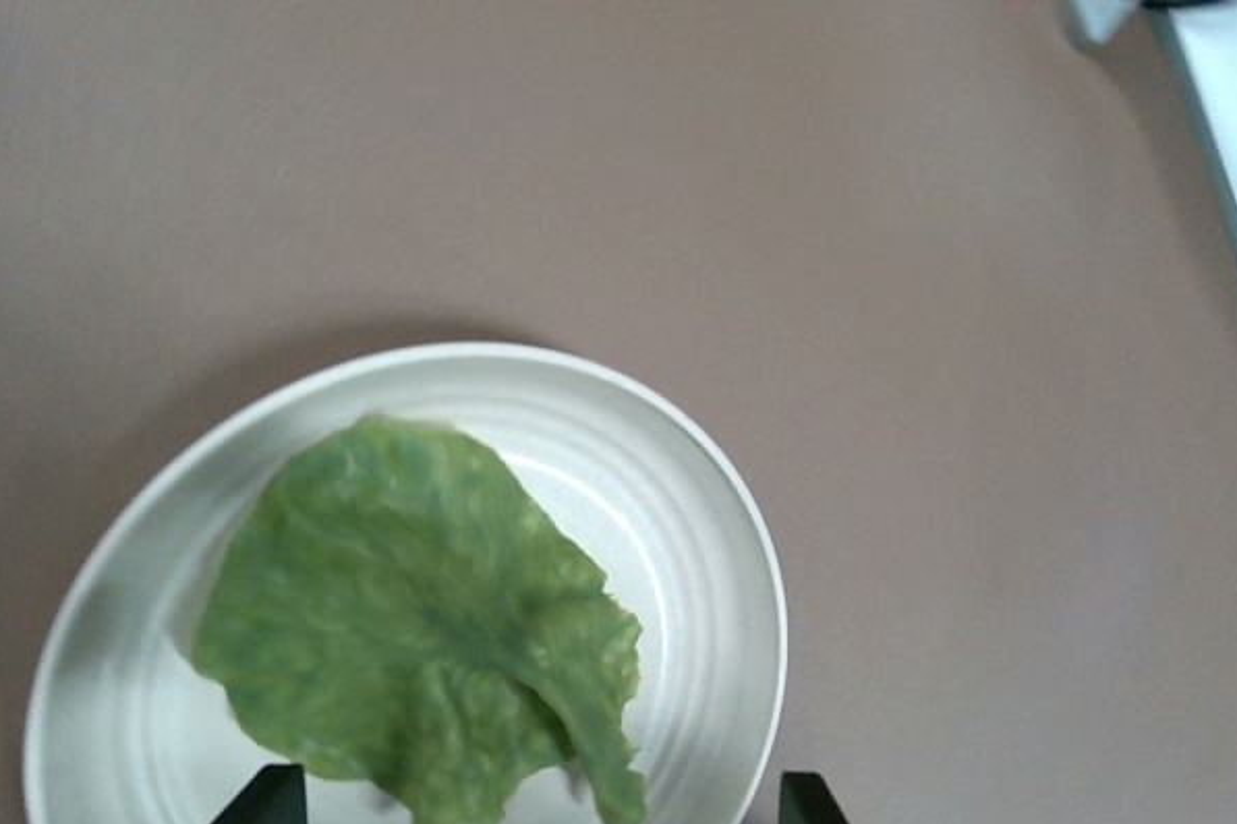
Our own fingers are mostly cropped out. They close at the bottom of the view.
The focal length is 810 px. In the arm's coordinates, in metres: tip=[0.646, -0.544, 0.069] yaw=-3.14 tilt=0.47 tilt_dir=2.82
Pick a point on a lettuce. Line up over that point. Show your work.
Lettuce: pixel (413, 632)
Where the gripper would land: (459, 691)
Error right in the image ≈ -0.011 m
Error up in the image ≈ 0.019 m
Image right, in the arm's axes = (cos(yaw), sin(yaw)) = (cos(-3.14), sin(-3.14)) = (-1.000, -0.002)
Image up, in the arm's axes = (-sin(yaw), cos(yaw)) = (0.002, -1.000)
Move = error right · image right + error up · image up = -0.011 · (-1.000, -0.002) + 0.019 · (0.002, -1.000) = (0.011, -0.019) m
Goal = tip + move = (0.646, -0.544) + (0.011, -0.019) = (0.657, -0.563) m
Length of the move = √(0.011² + (-0.019)²) = 0.022 m
Lined up before the move (within 0.02 m)? 0.022 ≥ 0.02, so no
